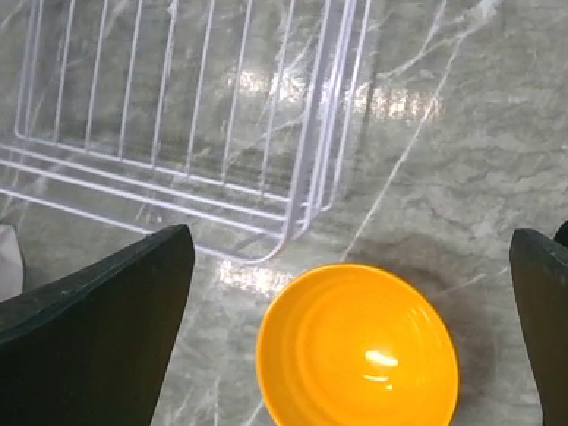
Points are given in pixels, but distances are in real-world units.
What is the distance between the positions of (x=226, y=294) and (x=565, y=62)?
28.5 centimetres

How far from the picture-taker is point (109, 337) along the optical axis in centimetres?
11.1

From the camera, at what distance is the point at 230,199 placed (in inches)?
17.02

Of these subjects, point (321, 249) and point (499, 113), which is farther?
point (321, 249)

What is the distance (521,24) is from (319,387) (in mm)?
267

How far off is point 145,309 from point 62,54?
423 mm

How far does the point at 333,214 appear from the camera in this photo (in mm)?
398

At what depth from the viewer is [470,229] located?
0.357 meters

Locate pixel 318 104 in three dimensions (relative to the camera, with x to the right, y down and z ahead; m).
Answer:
(0.024, -0.075, 0.395)

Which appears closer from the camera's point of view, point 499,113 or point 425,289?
point 499,113

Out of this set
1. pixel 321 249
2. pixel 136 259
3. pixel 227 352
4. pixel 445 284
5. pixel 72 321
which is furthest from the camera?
pixel 227 352

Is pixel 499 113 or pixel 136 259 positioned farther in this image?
pixel 499 113

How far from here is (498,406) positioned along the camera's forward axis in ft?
1.177

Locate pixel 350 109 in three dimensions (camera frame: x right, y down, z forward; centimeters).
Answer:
(4.5, -7.1, 38.6)

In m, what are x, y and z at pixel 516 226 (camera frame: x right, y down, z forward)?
(0.144, 0.009, 0.344)

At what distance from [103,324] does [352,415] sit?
0.303 meters

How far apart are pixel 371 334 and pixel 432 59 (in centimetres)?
18.4

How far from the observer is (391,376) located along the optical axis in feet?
1.234

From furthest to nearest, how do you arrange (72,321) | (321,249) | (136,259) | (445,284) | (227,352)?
1. (227,352)
2. (321,249)
3. (445,284)
4. (136,259)
5. (72,321)

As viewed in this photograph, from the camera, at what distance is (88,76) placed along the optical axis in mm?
481

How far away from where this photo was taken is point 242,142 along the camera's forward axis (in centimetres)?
42.4

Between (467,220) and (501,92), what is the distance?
0.083m

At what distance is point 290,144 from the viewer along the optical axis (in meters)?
0.407
